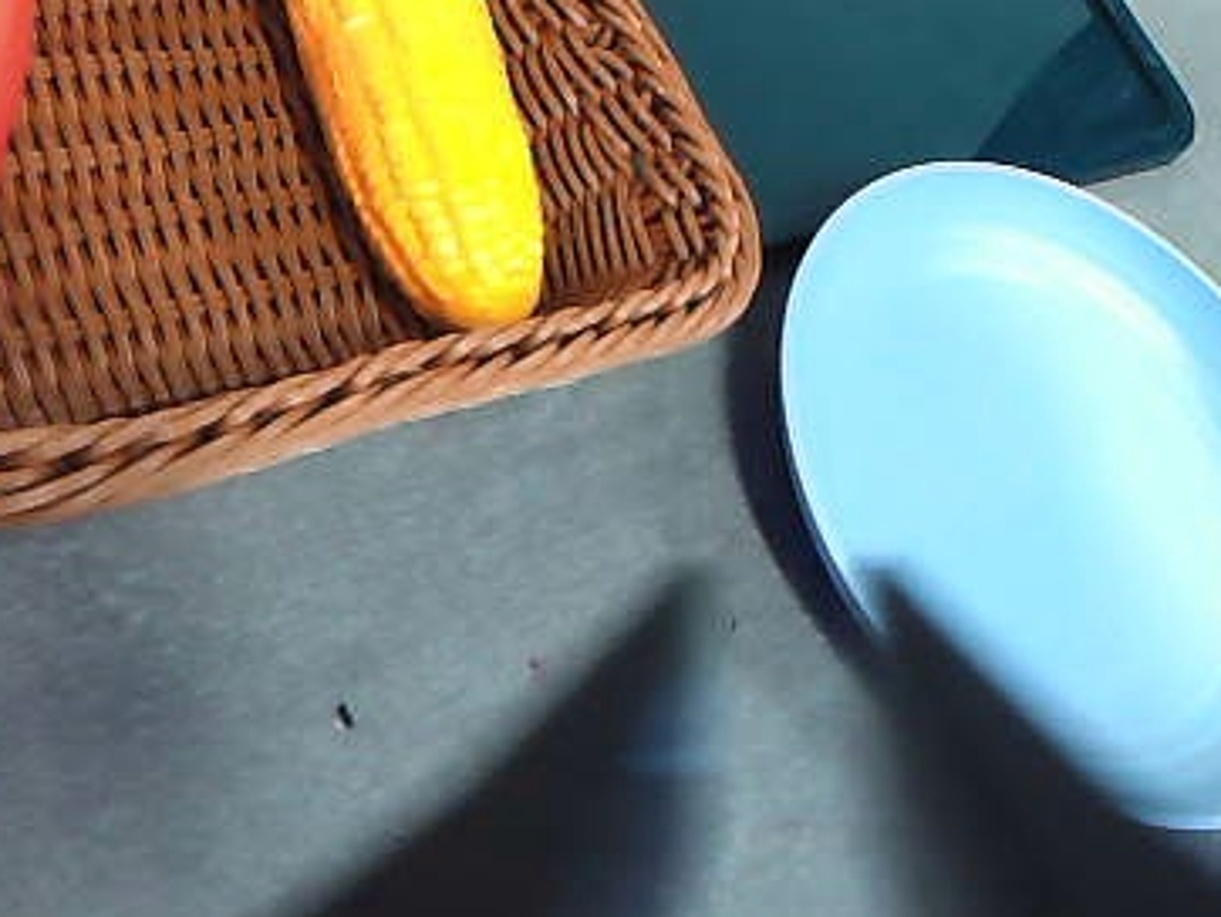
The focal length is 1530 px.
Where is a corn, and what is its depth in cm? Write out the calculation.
Pixel: (399, 75)
Edges: (319, 112), (505, 50)
Apparent size = √((505 - 319)² + (112 - 50)²) = 196 px
Actual size ≈ 4.5 cm
Depth = focal length × actual size / apparent size = 1530 × 4.5 / 196 = 35.1 cm
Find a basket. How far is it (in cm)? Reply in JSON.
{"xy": [602, 32], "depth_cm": 38.3}
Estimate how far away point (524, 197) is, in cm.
34.7
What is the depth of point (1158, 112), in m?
0.580
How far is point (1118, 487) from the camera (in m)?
0.464
